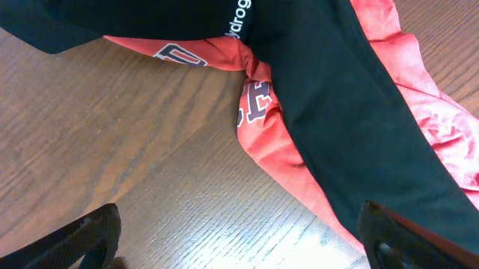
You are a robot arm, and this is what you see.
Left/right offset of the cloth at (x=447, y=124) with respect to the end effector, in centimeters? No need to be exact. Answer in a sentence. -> The sideways correction needed to align the end effector with the cloth at (x=447, y=124) is 22 cm to the right.
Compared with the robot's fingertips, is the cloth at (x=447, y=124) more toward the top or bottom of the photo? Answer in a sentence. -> The cloth at (x=447, y=124) is closer to the top edge than the robot's fingertips.
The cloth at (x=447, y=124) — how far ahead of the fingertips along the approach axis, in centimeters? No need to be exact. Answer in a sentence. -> The forward offset of the cloth at (x=447, y=124) from the gripper's fingertips along the tool axis is 16 cm.
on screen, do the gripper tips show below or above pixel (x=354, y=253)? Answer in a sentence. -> The gripper tips appear above pixel (x=354, y=253) in the photo.
